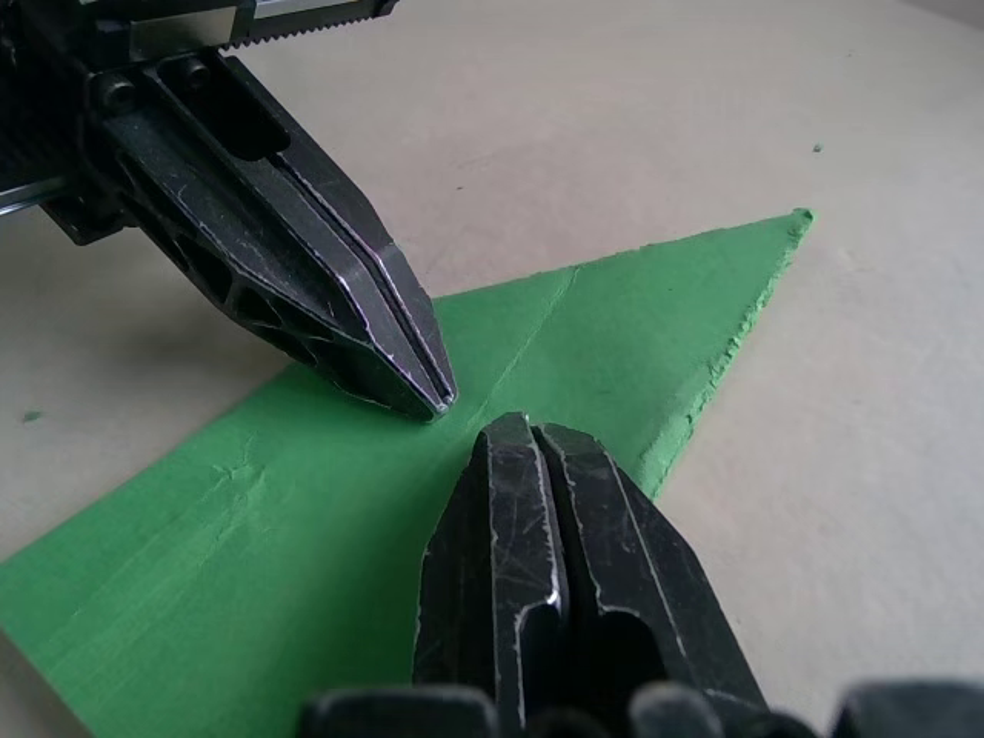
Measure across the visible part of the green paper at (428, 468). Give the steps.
Physical span ≈ 16.9 cm
Opposite edges: (76, 709), (805, 212)
Span in pixels = √((805 − 76)² + (709 − 212)²) = 882 px
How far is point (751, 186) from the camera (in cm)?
15.1
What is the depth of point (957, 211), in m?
0.143
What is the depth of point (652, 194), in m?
0.153
